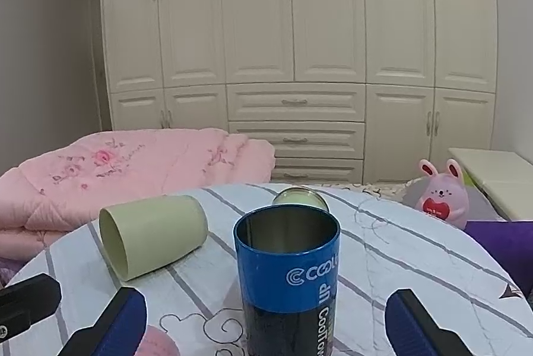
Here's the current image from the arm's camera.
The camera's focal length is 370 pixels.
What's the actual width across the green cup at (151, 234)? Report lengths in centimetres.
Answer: 7.2
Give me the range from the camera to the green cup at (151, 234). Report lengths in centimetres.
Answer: 35.0
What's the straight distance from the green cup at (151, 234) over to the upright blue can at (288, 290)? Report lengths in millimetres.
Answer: 190
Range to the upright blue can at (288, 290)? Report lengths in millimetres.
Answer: 207
